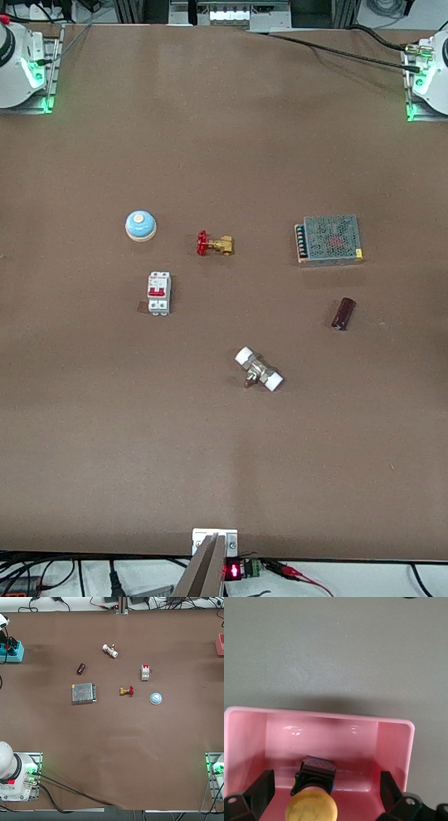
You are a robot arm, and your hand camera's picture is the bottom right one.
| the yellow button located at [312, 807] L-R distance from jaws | 0.010 m to the left |
